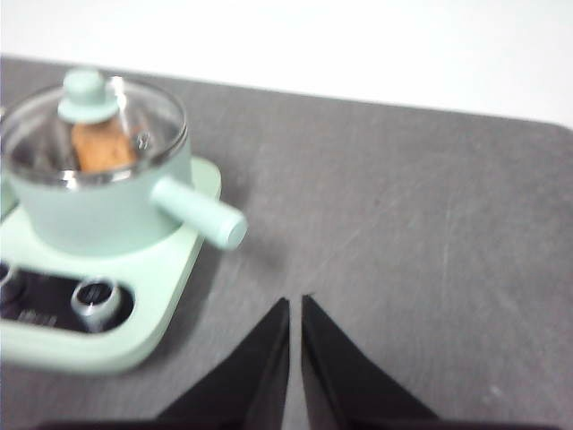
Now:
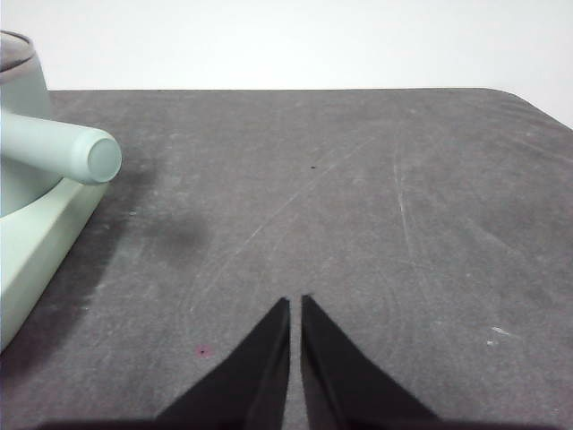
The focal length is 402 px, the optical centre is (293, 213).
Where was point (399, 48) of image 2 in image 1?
[480, 77]
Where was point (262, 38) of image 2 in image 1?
[350, 53]
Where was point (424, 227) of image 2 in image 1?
[460, 283]
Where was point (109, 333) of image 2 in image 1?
[218, 337]
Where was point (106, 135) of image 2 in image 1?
[241, 220]
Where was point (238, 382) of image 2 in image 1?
on the gripper
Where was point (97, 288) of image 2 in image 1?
[208, 297]
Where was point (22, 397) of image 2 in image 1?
[166, 376]
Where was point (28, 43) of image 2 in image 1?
[180, 112]
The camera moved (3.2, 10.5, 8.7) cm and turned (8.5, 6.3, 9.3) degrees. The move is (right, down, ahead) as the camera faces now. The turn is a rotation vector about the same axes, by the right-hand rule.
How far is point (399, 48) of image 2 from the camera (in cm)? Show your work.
In image 1: (480, 77)
Lens distortion: small
Corrected for the turn = (480, 77) rotated by (-8.5, -6.3, -9.3) degrees = (405, 122)
Disparity in y = 122 − 48 = 74 px
Pixels from centre = 122 − 213 = -91 px
Depth = (focal length × move down − pixels from centre × move ahead) / disparity = (402 × 10.5 − (-91) × 8.7) / 74 = (4221 − (-791.7)) / 74 = 5012.7 / 74 = 67.7 cm
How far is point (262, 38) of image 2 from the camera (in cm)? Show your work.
In image 1: (350, 53)
Lens distortion: small
Corrected for the turn = (350, 53) rotated by (-8.5, -6.3, -9.3) degrees = (283, 116)
Disparity in y = 116 − 38 = 78 px
Pixels from centre = 116 − 213 = -97 px
Depth = (focal length × move down − pixels from centre × move ahead) / disparity = (402 × 10.5 − (-97) × 8.7) / 78 = (4221 − (-843.9)) / 78 = 5064.9 / 78 = 64.9 cm
